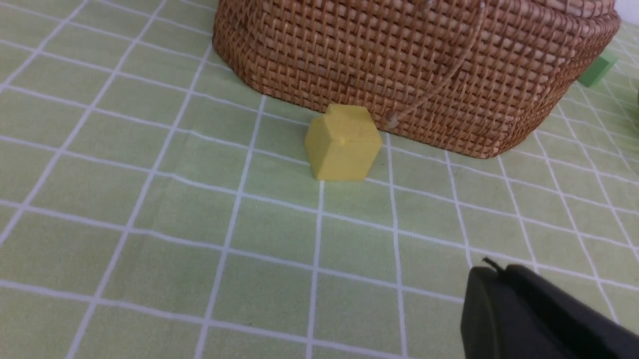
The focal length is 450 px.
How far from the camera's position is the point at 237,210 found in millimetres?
246

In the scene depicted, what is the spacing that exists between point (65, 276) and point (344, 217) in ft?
0.48

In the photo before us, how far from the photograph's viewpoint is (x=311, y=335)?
209mm

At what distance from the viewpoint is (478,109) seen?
30.2 cm

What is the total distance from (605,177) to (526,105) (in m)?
0.18

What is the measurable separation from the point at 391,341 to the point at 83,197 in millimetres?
165

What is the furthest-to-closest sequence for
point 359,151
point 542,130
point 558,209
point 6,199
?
point 542,130
point 558,209
point 359,151
point 6,199

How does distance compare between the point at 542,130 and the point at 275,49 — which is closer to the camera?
the point at 275,49

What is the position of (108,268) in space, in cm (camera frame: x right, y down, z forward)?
(-9.4, 3.6, 19.9)

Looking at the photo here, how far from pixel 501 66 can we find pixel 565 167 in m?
0.17

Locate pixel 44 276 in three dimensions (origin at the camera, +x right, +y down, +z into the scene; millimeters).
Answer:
(-115, 38, 187)

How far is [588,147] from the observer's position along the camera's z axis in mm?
444

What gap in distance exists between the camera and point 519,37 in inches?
10.41

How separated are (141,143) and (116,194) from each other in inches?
1.62

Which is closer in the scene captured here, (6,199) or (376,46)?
(6,199)

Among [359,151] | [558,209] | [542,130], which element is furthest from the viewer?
[542,130]

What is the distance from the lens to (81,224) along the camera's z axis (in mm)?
209

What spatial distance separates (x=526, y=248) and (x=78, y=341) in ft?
0.88

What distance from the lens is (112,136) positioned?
0.829 ft

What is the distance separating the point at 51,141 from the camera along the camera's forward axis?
23.6 centimetres

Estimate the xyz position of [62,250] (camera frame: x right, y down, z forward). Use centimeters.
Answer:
(-11.4, 2.8, 19.8)

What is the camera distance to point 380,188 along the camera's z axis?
299 mm
